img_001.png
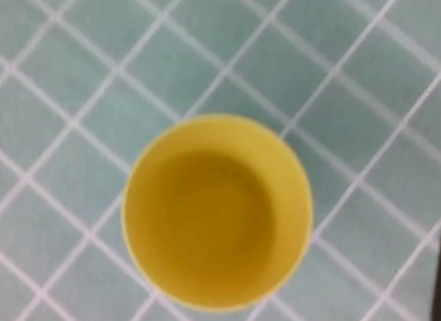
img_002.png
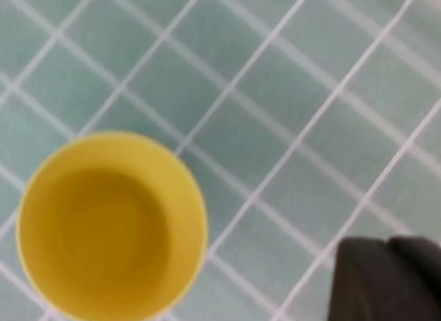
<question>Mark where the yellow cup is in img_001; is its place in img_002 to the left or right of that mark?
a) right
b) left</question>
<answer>b)</answer>
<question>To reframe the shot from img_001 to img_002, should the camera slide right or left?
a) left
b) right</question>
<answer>b)</answer>
